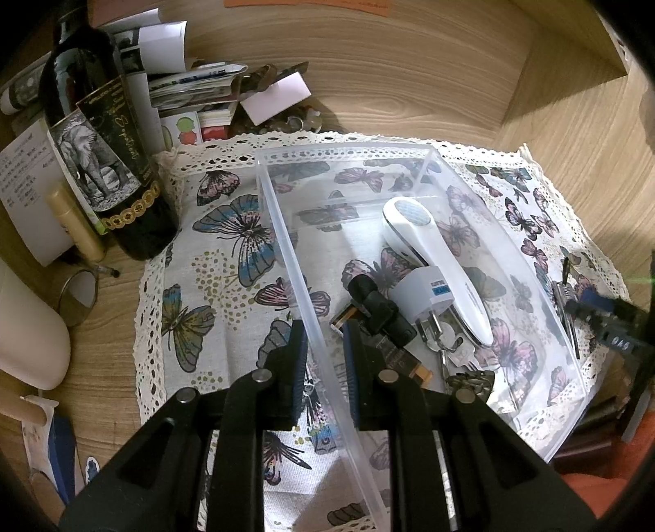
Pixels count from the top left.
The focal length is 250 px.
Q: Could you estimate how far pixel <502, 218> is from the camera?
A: I'd estimate 28.4cm.
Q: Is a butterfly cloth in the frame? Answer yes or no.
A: yes
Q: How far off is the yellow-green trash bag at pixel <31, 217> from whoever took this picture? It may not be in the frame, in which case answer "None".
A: None
